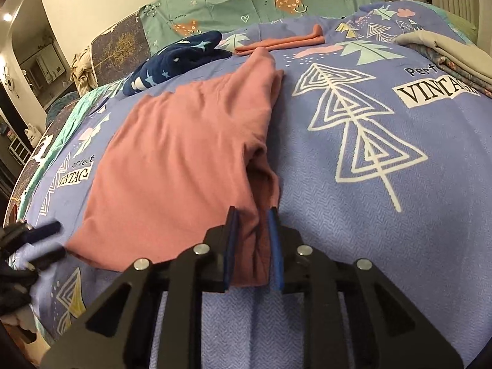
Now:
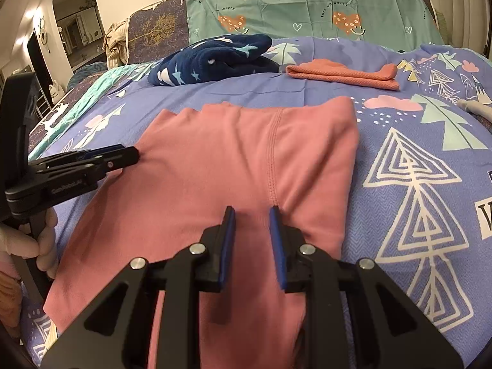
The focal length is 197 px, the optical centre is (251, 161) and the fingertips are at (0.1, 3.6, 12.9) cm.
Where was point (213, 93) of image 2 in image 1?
[182, 81]
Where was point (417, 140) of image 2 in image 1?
[334, 65]
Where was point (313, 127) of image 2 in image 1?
[248, 73]
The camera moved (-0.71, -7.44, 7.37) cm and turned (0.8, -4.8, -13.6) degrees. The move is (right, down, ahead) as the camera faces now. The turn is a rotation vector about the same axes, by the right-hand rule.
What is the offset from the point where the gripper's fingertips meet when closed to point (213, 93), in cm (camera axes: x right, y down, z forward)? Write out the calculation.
In image 1: (182, 81)
Lens distortion: too large to triangulate
Estimated depth ≈ 29.2 cm
Right of the camera ≈ -6.1 cm
Down from the camera ≈ -10.7 cm
Offset = (right, down, depth) - fingertips = (-6.1, -10.7, 29.2) - (0.1, 3.6, 12.9) = (-6.2, -14.3, 16.3) cm
Between the fingers? no
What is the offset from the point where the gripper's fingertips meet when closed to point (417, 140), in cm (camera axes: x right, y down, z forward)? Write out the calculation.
In image 1: (334, 65)
Lens distortion: too large to triangulate
Estimated depth ≈ 14.4 cm
Right of the camera ≈ 16.7 cm
Down from the camera ≈ -2.1 cm
Offset = (right, down, depth) - fingertips = (16.7, -2.1, 14.4) - (0.1, 3.6, 12.9) = (16.6, -5.7, 1.5) cm
Between the fingers? no
